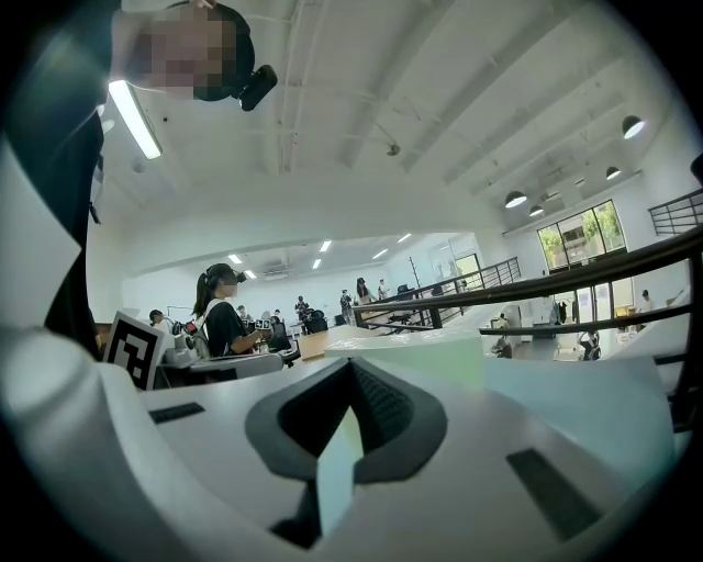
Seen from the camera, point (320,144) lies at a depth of 7.5 feet.
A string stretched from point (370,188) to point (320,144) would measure 4.1 feet.
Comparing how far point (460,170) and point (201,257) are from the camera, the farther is point (460,170).
